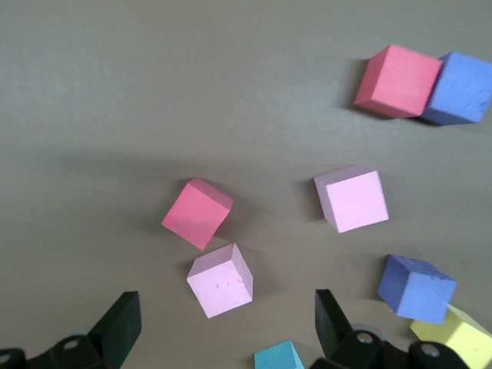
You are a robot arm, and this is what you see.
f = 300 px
Q: Measuring horizontal pixel position from the image's left edge, is the pale pink block near column 219, row 278 farther from that edge than the blue block near column 417, row 291?
A: no
Q: If the picture were rotated 90 degrees to the right, would the pale pink block near column 219, row 278 sit below or above the blue block near column 417, row 291?
A: above
